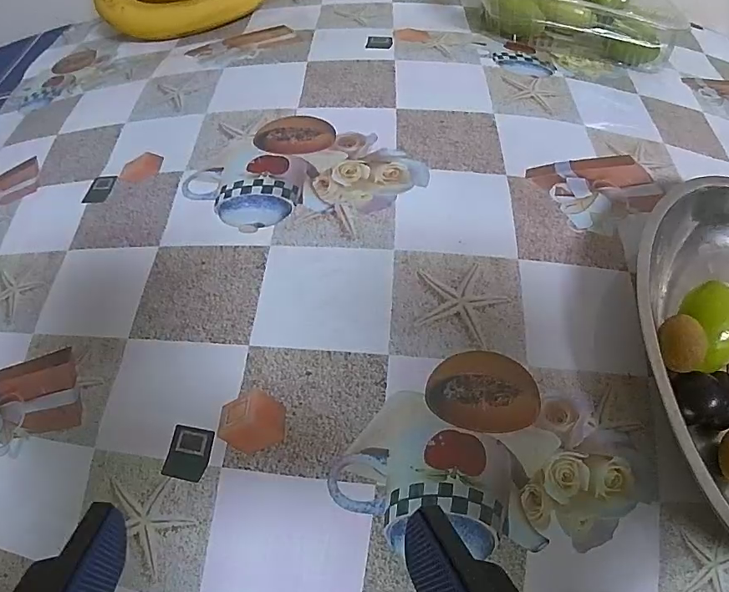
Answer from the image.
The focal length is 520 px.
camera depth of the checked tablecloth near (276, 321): 24.7 cm.
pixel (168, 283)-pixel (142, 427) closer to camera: Pixel (142, 427).
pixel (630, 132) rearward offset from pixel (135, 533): 13.5 cm.
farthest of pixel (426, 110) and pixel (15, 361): Pixel (426, 110).
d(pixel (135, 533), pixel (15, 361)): 13.1 cm.
